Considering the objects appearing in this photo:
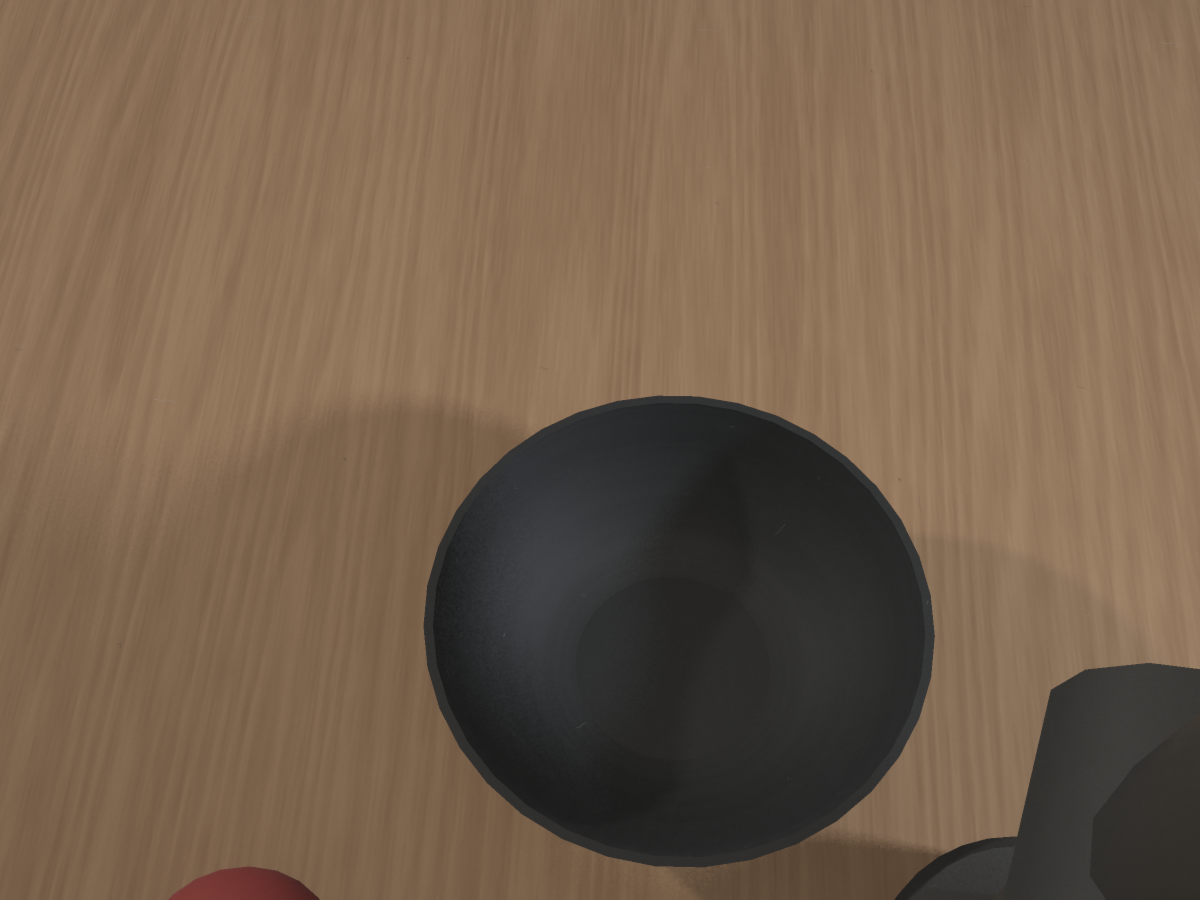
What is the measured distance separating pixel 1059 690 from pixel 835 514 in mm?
166

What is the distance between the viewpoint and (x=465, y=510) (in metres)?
0.47

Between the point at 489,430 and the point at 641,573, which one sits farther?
the point at 489,430

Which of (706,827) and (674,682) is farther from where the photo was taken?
(674,682)

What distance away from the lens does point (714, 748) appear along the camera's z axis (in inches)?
18.83

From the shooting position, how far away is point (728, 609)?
50.4cm

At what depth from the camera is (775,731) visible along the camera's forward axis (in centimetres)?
48.0

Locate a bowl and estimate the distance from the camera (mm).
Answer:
(679,631), 500 mm

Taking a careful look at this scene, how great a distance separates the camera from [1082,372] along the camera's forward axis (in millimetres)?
558

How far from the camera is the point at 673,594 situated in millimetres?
507

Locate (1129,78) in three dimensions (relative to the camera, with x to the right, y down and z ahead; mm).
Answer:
(236, -166, 636)

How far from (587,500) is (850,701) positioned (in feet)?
0.38

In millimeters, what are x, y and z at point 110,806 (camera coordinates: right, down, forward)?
(-163, 118, 474)

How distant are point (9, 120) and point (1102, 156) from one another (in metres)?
0.48

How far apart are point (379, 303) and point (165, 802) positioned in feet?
0.69

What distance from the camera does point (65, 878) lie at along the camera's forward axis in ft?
1.52

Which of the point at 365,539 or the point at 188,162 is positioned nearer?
the point at 365,539

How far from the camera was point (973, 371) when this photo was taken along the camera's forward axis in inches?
21.98
